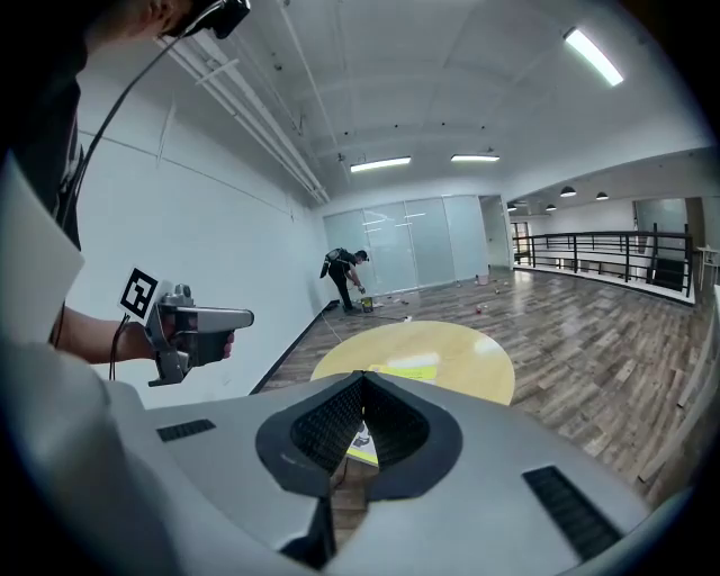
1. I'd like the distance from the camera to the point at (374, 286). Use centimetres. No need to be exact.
Approximately 457 centimetres.
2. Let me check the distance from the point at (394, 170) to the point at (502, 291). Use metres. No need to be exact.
Approximately 3.89 metres.
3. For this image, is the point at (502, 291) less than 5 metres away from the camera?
Yes.
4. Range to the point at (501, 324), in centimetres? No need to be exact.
Approximately 174 centimetres.
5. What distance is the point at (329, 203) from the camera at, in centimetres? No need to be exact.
Approximately 418 centimetres.
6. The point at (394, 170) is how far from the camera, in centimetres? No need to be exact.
Approximately 392 centimetres.
